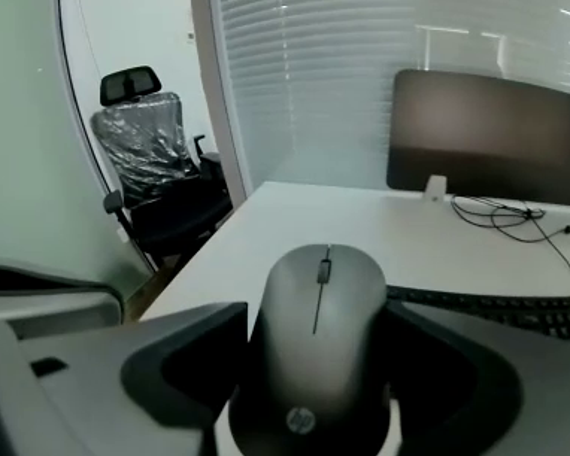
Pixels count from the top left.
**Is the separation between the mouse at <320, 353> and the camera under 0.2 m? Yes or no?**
Yes.

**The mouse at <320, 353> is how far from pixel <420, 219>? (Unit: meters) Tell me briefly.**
About 0.379 m apart.

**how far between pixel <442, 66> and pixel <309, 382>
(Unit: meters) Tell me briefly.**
Close to 0.488 m.

